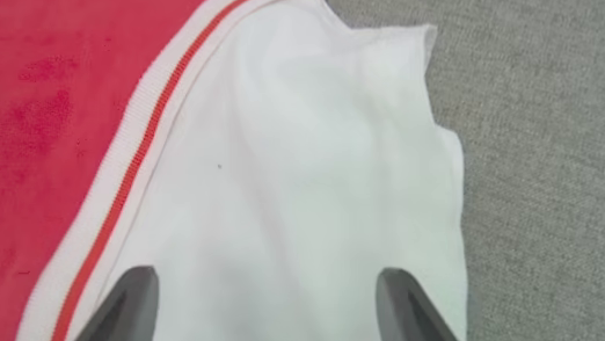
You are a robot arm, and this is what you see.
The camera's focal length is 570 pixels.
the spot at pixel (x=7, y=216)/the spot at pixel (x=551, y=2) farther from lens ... The spot at pixel (x=551, y=2)
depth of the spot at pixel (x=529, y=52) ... 19.2 cm
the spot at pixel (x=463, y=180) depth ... 17.7 cm
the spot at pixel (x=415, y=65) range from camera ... 16.2 cm
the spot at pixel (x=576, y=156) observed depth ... 17.8 cm
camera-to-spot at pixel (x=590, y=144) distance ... 17.9 cm
